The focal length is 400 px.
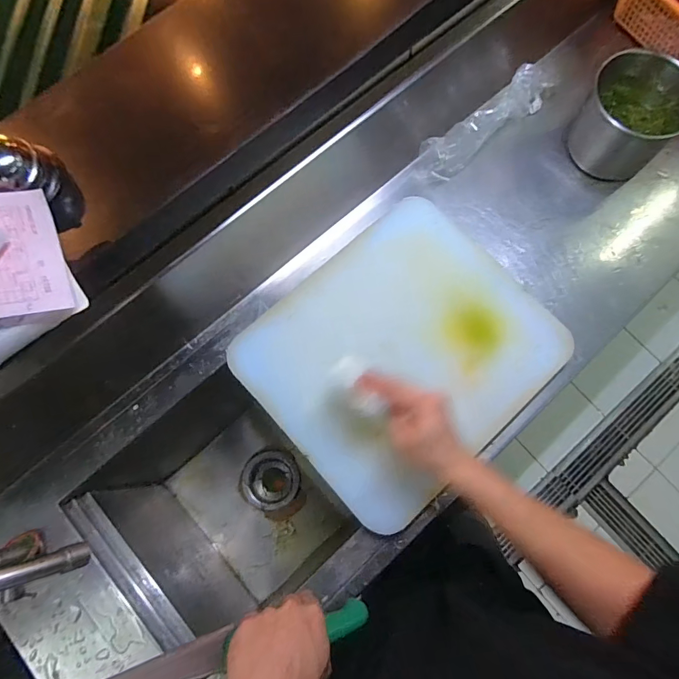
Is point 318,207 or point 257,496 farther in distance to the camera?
point 257,496

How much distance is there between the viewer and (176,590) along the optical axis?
1.902 feet

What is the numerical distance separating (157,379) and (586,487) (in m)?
1.361

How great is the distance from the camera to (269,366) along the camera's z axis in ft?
1.868

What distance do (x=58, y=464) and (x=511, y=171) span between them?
818mm

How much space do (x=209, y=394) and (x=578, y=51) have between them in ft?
2.994

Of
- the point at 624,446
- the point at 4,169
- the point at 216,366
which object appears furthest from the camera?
the point at 624,446

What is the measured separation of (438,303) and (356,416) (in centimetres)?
23.3

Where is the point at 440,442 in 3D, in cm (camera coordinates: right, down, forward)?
(10.7, 10.9, 40.6)

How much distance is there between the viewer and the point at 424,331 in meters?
0.585

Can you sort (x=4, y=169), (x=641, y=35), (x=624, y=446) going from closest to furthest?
(x=4, y=169)
(x=641, y=35)
(x=624, y=446)

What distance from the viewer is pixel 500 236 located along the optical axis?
2.063 ft

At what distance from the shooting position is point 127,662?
496 mm

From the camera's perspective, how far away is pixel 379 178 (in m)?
0.654

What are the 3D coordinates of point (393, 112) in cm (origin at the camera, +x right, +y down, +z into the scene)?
(8.2, -33.4, 61.0)

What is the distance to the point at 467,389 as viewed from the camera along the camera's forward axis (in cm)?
54.8

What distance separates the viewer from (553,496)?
125.5 centimetres

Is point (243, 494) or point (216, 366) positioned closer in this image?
point (216, 366)

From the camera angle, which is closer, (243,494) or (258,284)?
(258,284)

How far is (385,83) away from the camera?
0.539 meters

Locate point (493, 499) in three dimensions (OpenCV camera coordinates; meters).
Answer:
(0.157, 0.162, 0.382)

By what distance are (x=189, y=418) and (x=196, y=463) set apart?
114 millimetres

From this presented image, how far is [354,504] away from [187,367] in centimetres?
31.1
